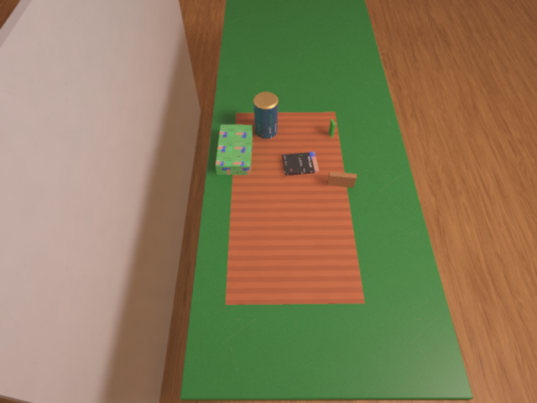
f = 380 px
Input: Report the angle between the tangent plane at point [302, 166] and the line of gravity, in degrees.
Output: 90
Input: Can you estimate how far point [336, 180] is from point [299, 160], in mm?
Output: 121
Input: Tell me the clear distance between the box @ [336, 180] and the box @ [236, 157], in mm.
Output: 206
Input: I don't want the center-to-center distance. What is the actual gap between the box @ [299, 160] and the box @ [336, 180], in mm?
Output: 35
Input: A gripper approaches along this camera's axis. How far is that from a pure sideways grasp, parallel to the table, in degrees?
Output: 56
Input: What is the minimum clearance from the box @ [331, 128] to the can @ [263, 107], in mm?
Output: 149
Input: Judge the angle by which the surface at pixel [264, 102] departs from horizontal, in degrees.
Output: 1
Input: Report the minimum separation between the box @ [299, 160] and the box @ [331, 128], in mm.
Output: 81
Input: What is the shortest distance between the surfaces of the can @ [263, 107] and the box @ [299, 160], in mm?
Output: 73
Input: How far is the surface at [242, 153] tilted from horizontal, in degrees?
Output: 0
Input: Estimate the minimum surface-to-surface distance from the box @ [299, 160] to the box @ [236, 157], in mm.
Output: 85
